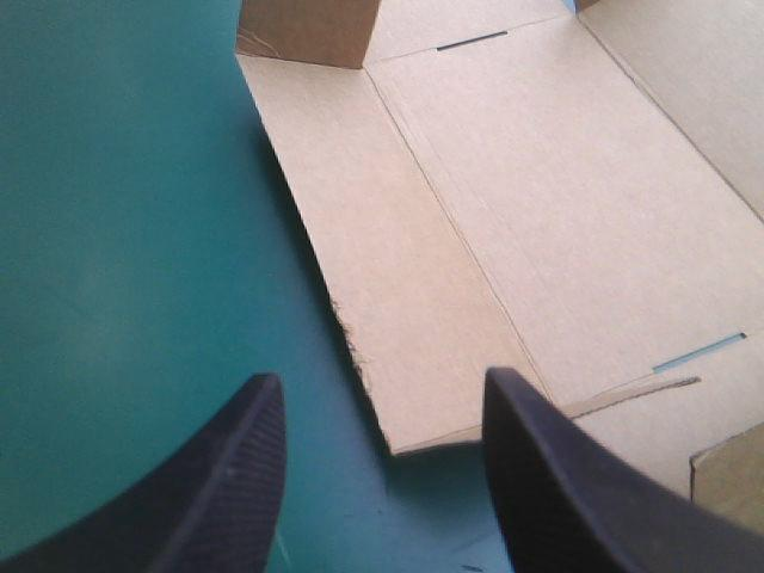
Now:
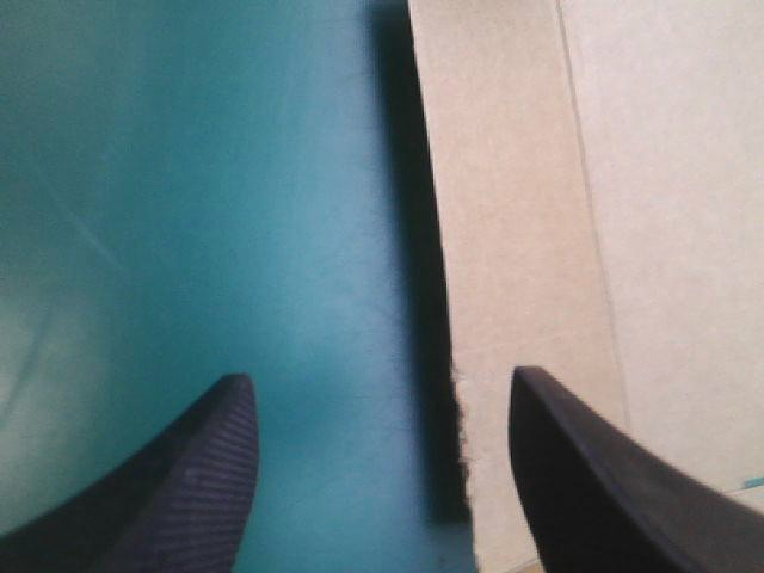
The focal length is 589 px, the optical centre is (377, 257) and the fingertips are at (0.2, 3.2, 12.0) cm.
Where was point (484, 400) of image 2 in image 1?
[364, 321]
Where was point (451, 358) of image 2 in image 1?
[330, 296]
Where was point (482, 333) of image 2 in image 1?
[353, 278]
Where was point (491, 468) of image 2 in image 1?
[382, 368]
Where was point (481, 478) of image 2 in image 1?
[374, 374]
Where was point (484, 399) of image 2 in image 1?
[364, 320]
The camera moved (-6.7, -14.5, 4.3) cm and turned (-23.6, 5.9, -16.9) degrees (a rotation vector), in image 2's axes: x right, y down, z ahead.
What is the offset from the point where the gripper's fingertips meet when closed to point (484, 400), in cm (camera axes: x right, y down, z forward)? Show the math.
Match in image 1: (364, 321)
Lens distortion: small
With the camera's turn undone = (364, 321) rotated by (23.6, -5.9, 16.9) degrees = (319, 59)
Disparity in y = 59 - 400 = -341 px
Pixels from centre = 59 - 257 = -198 px
Depth = (focal length * move down - pixels from centre * move ahead) / disparity = (589 * (-14.5) - (-198) * 4.3) / (-341) = (-8540.5 - (-851.4)) / (-341) = -7689.1 / (-341) = 22.5 cm
Right of the camera = (x - centre x) * depth / focal length = (484 - 377) * 22.5 / 589 = 4.1 cm
Down from the camera = (y - centre y) * depth / focal length = (400 - 257) * 22.5 / 589 = 5.5 cm
From the fingertips = (right, down, depth) - fingertips = (4.1, 5.5, 22.5) - (0.2, 3.2, 12.0) = (3.9, 2.3, 10.5) cm
If I closed now, would that point be between the fingertips? no
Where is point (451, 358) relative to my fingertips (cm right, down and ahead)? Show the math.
Match in image 1: (330, 296)
Lens distortion: small
With the camera's turn undone = (330, 296) rotated by (23.6, -5.9, 16.9) degrees = (291, 20)
Disparity in y = 20 - 358 = -338 px
Pixels from centre = 20 - 257 = -237 px
Depth = (focal length * move down - pixels from centre * move ahead) / disparity = (589 * (-14.5) - (-237) * 4.3) / (-338) = (-8540.5 - (-1019.1)) / (-338) = -7521.4 / (-338) = 22.3 cm
Right of the camera = (x - centre x) * depth / focal length = (451 - 377) * 22.3 / 589 = 2.8 cm
Down from the camera = (y - centre y) * depth / focal length = (358 - 257) * 22.3 / 589 = 3.8 cm
From the fingertips = (right, down, depth) - fingertips = (2.8, 3.8, 22.3) - (0.2, 3.2, 12.0) = (2.6, 0.6, 10.3) cm
If I closed now, would that point be between the fingertips? no
